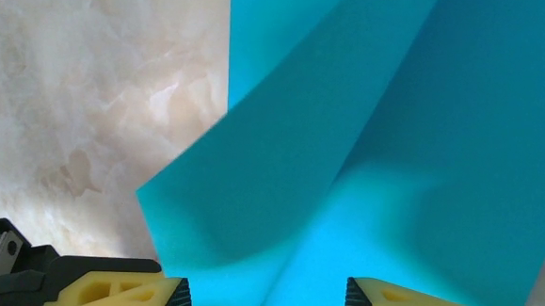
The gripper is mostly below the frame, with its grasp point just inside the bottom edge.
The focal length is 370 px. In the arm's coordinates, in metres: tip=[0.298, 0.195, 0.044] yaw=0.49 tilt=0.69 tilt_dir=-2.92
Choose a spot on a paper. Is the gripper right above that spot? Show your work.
Paper: pixel (389, 160)
Spot straight below the gripper: (331, 244)
Error right in the picture ~ 0.015 m
Error up in the picture ~ 0.030 m
Picture right, in the arm's axes = (cos(yaw), sin(yaw)) = (cos(0.49), sin(0.49)) = (0.882, 0.471)
Picture up, in the arm's axes = (-sin(yaw), cos(yaw)) = (-0.471, 0.882)
Move = error right * picture right + error up * picture up = 0.015 * (0.882, 0.471) + 0.030 * (-0.471, 0.882) = (-0.001, 0.034) m
Target = tip + move = (0.298, 0.195) + (-0.001, 0.034) = (0.297, 0.229) m
Length of the move = sqrt((-0.001)**2 + 0.034**2) = 0.034 m
Lined up (within 0.02 m)? 0.034 >= 0.02, so no
